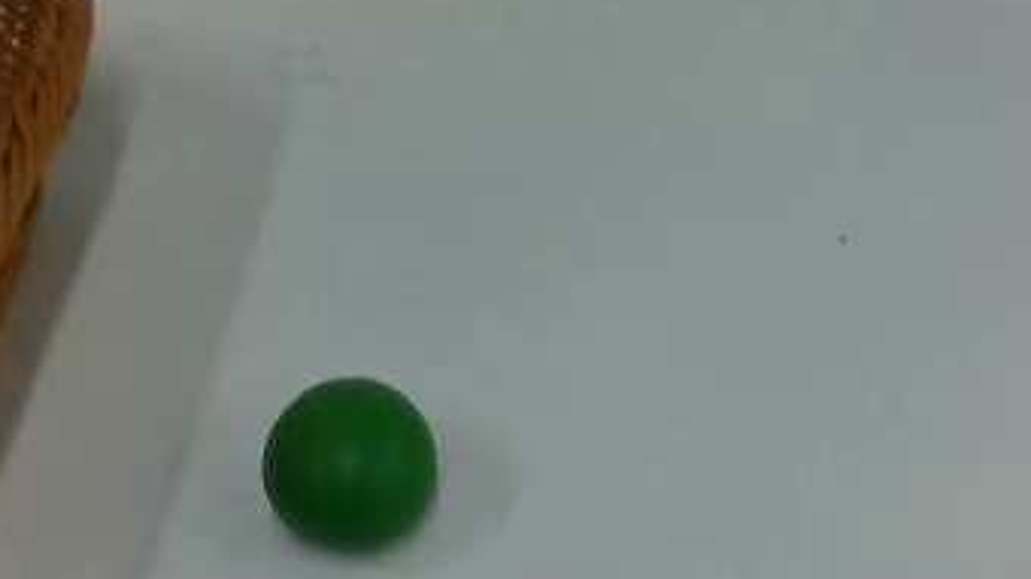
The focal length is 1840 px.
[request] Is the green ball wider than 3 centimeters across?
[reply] yes
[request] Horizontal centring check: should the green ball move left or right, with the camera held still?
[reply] right
